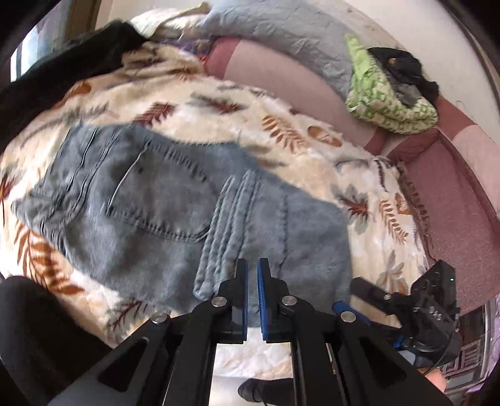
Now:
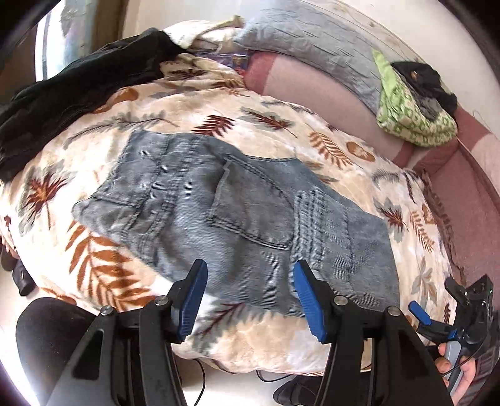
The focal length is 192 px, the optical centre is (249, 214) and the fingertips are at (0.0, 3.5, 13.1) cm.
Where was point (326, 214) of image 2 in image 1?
[255, 202]
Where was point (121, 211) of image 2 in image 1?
[43, 205]
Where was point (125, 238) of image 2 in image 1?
[42, 230]
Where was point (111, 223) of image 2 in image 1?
[34, 217]
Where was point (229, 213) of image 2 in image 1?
[129, 203]
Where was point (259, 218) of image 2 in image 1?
[166, 207]
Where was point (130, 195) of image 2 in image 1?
[55, 189]
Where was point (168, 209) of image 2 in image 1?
[81, 201]
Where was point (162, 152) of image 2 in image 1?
[87, 145]
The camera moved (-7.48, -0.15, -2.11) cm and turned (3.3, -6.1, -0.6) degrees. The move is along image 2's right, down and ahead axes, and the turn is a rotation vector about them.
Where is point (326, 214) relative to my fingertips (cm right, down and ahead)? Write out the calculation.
Match in image 1: (255, 202)
Lens distortion: too large to triangulate
Depth by eye ≈ 25.5 cm
Right of the camera ≈ 10.9 cm
Down from the camera ≈ 0.0 cm
From the fingertips = (right, down, depth) - fingertips = (10.9, 0.0, 25.5) - (0.0, 3.5, 13.1) = (10.9, -3.5, 12.4) cm
Would the fingertips close on that exact spot? no
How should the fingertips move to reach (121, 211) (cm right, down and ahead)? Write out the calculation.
Match in image 1: (43, 205)
Lens distortion: too large to triangulate
Depth by eye ≈ 14.9 cm
Right of the camera ≈ -11.8 cm
Down from the camera ≈ -0.3 cm
From the fingertips = (right, down, depth) - fingertips = (-11.8, -0.3, 14.9) - (0.0, 3.5, 13.1) = (-11.8, -3.8, 1.8) cm
Would the fingertips close on that exact spot? no
